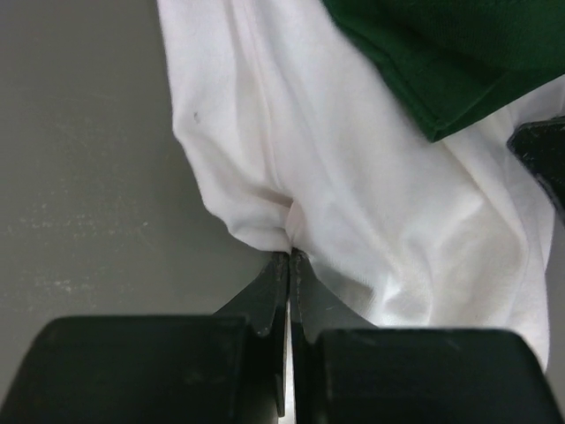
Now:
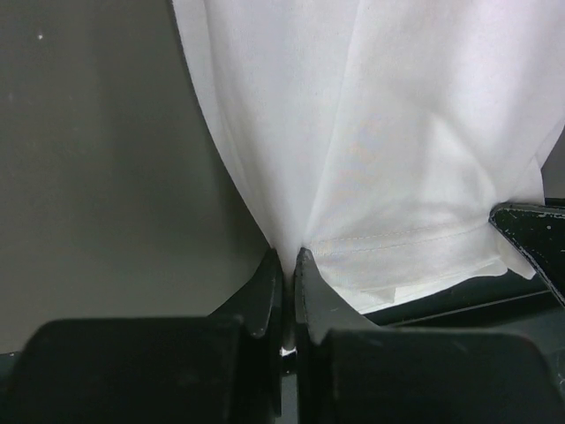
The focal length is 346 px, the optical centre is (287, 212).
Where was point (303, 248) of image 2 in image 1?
moved
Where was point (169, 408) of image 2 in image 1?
on the gripper
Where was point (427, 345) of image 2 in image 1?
on the gripper
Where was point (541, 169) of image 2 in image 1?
out of view
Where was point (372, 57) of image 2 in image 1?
out of view
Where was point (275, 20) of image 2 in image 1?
out of view
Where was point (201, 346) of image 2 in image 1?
on the gripper
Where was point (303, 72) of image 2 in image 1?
out of view
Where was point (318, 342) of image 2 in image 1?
on the gripper
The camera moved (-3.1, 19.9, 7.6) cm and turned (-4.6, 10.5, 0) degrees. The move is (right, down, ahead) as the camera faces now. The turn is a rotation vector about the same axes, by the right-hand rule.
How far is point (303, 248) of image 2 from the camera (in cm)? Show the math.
Same point in image 1: it moved, so can't triangulate
Depth by eye ≈ 14.1 cm
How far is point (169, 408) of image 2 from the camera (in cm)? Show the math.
Same point in image 1: it moves with the camera, so can't triangulate
Depth by eye ≈ 2.9 cm
